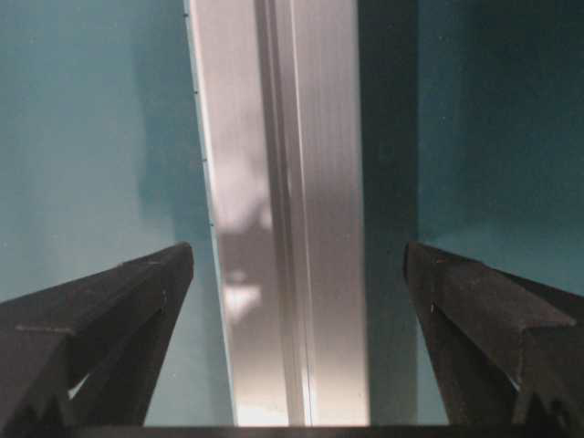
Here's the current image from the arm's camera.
**Question:** Need depth of the spot at x=463, y=194 from the camera. Roughly is fine.
**Answer:** 0.17 metres

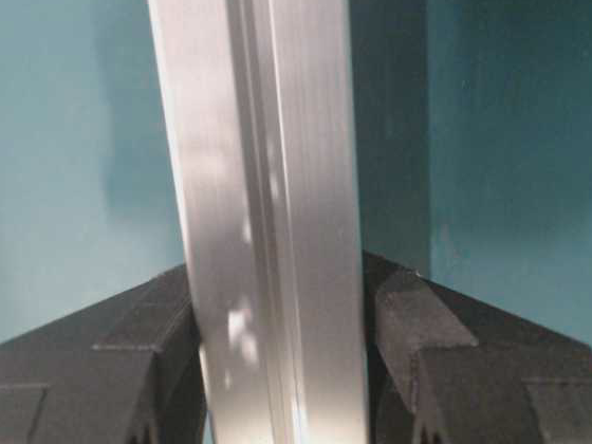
**Question:** Need depth of the spot at x=469, y=13 from the camera. Roughly is fine.
**Answer:** 0.16 metres

